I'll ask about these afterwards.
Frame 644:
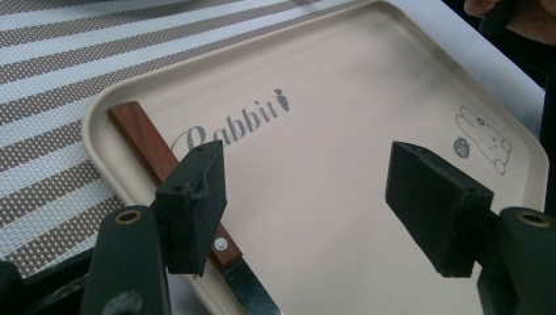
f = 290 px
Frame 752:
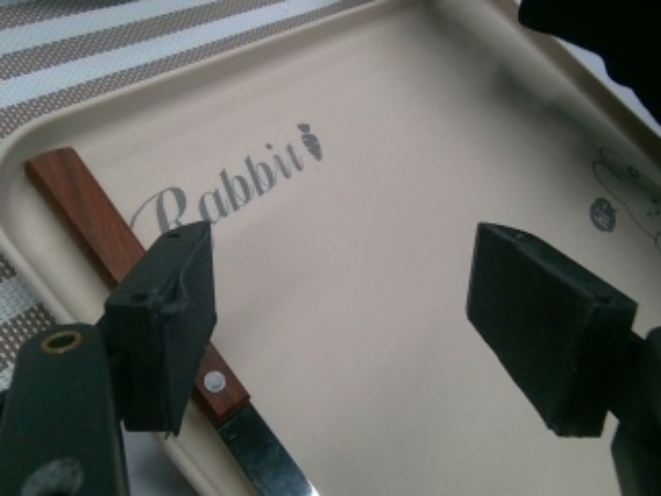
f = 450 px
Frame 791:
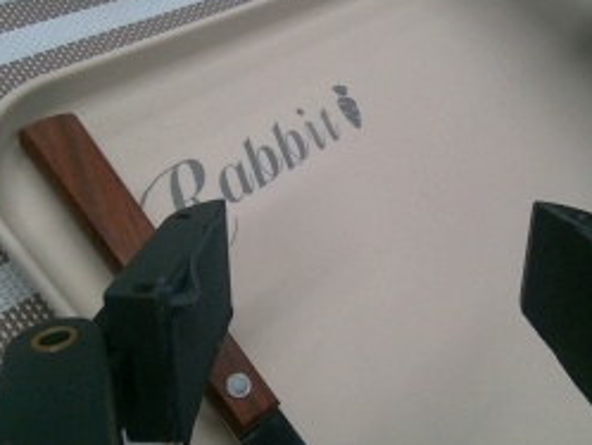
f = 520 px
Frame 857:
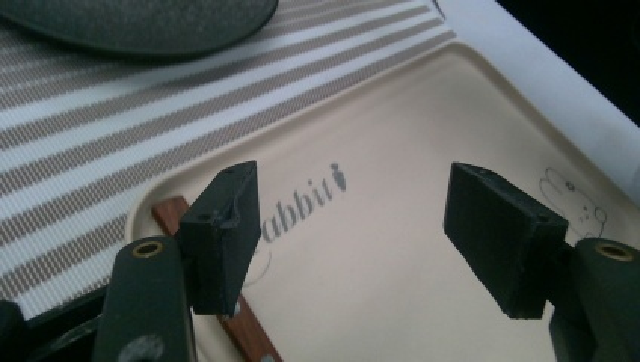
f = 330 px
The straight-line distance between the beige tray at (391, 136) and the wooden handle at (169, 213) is 0.169 metres.
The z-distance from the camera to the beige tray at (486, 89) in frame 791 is 0.236 metres.
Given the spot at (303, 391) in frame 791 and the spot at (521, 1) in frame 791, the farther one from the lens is the spot at (521, 1) in frame 791.
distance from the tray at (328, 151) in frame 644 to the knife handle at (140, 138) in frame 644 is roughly 0.121 metres
